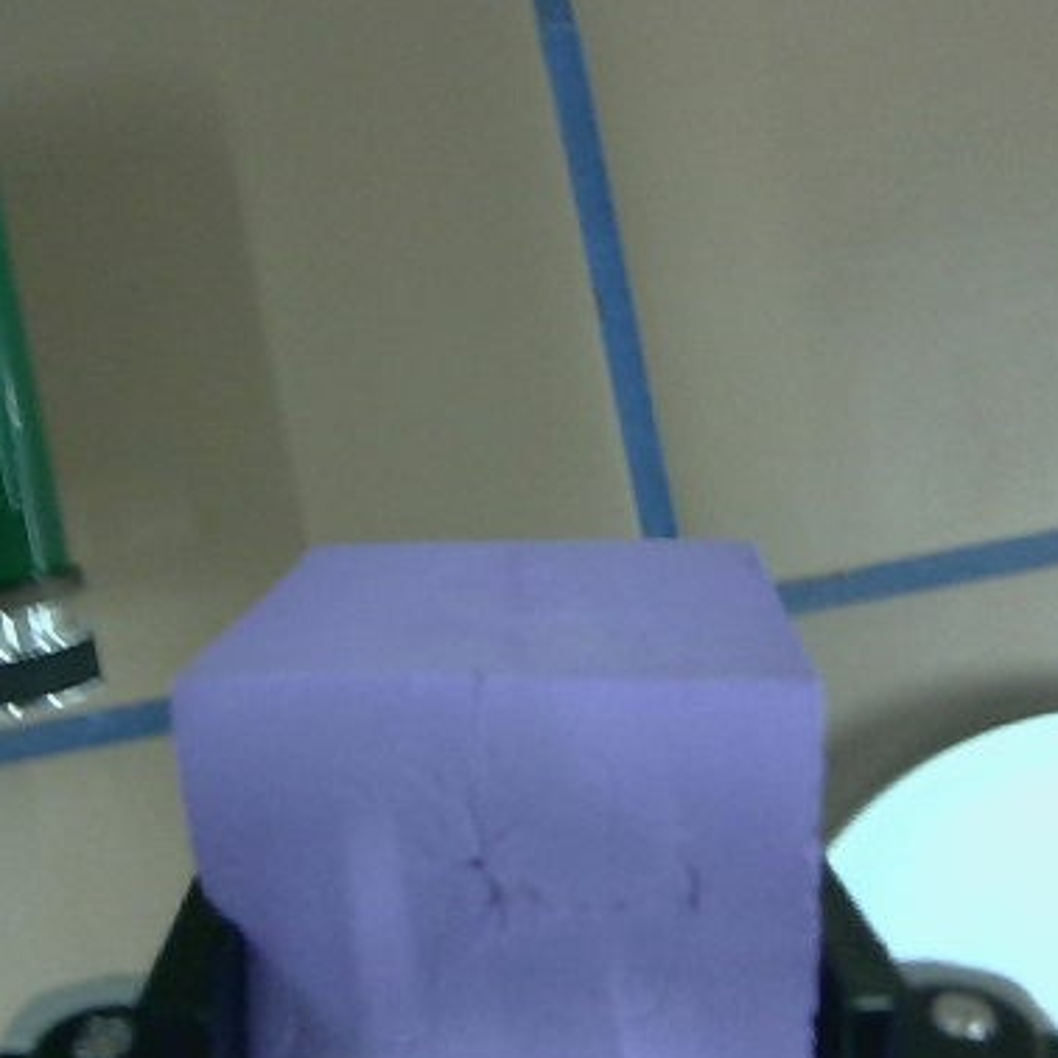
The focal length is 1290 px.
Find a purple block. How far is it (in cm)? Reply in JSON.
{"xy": [502, 785], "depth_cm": 12.4}
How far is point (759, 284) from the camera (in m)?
0.35
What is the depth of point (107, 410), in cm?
34.8
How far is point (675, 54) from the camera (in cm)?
34.7
